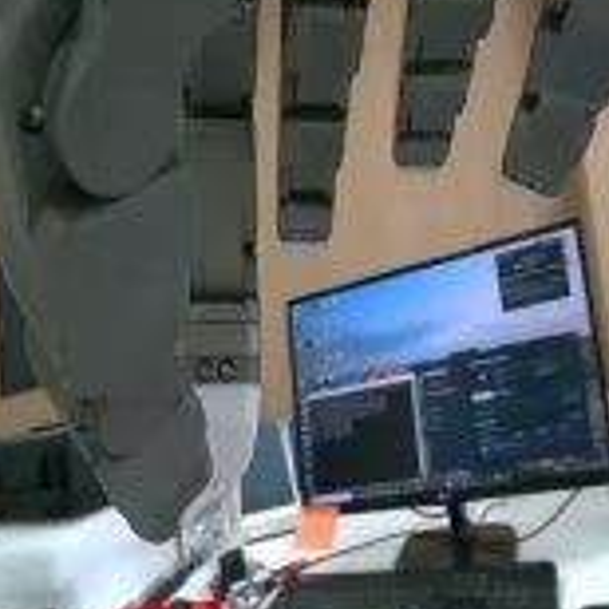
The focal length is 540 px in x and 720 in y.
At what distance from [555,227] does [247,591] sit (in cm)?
71.5

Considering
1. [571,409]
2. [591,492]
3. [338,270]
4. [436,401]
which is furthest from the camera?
[338,270]

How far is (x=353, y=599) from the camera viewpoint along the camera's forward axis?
2.728 ft

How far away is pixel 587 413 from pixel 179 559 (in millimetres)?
912

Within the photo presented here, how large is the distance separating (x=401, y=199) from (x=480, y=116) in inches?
18.10

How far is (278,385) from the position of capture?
2719 millimetres

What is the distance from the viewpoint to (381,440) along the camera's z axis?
97.5 cm

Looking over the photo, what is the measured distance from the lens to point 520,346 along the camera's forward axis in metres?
0.894

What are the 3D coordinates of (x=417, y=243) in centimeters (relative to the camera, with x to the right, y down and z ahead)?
(53.3, -21.9, 257.5)

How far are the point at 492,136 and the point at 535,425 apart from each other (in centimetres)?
186.5

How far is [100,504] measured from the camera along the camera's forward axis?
1117mm

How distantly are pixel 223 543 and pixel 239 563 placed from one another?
0.120 m

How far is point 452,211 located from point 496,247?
65.65 inches

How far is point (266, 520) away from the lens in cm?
131.5

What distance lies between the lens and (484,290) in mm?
931

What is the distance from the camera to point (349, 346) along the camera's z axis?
1.023m

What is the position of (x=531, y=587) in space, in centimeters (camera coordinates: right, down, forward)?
(31.5, 29.5, 74.0)

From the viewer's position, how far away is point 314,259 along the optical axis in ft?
8.836

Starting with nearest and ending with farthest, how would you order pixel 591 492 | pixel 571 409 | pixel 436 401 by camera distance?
pixel 571 409, pixel 436 401, pixel 591 492

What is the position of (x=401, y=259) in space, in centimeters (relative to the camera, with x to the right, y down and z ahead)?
(46.1, -16.3, 259.1)

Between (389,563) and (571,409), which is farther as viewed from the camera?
(389,563)

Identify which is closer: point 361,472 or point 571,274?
point 571,274

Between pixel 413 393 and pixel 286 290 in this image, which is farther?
pixel 286 290
